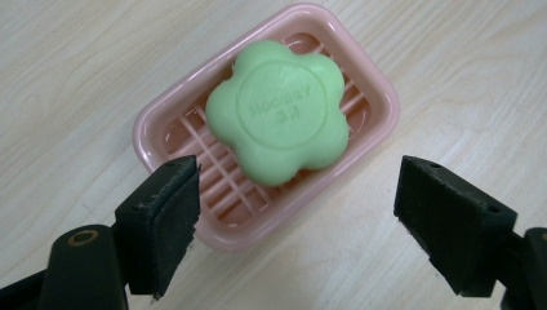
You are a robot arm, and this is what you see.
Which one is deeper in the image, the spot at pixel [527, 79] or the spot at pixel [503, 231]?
the spot at pixel [527, 79]

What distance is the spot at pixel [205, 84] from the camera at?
0.141m

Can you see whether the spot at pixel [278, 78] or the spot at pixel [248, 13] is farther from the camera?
the spot at pixel [248, 13]

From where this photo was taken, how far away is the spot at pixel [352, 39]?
0.147m

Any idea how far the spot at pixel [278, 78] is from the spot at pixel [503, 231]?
0.090m

